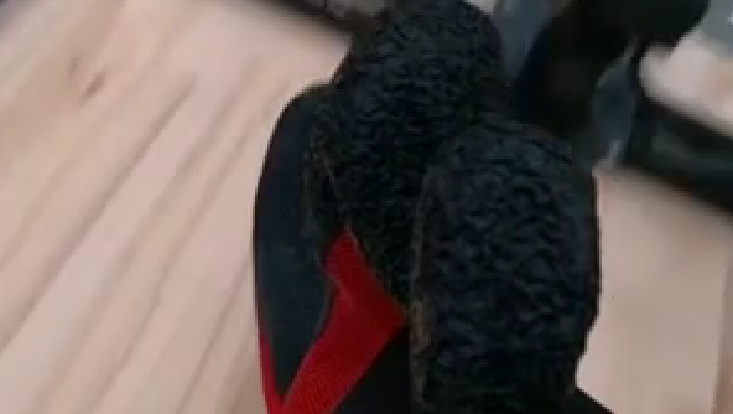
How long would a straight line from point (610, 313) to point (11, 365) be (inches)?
14.2
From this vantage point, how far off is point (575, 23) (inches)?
20.7
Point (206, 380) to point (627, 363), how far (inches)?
10.4
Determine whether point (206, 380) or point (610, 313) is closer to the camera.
point (206, 380)
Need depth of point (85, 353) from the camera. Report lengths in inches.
16.5
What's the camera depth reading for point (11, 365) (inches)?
16.0
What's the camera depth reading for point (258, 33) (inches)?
22.6
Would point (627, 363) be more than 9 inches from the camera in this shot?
Yes
